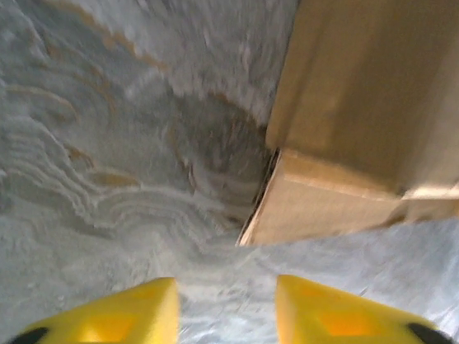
Q1. Where is the cardboard @ <374, 125> vertically relative to where my hand is pointing, in the wrist camera image in centimetres? No need to be exact.
A1. Up: 4 centimeters.

Q2. Sideways move to line up with the cardboard @ <374, 125>, please. Report lengths in centimetres. No need to be exact.
A2. Right: 4 centimeters.

Q3. How far to go forward till I'm level with the cardboard @ <374, 125> in centimetres? No need to be exact.
A3. ~2 centimeters.

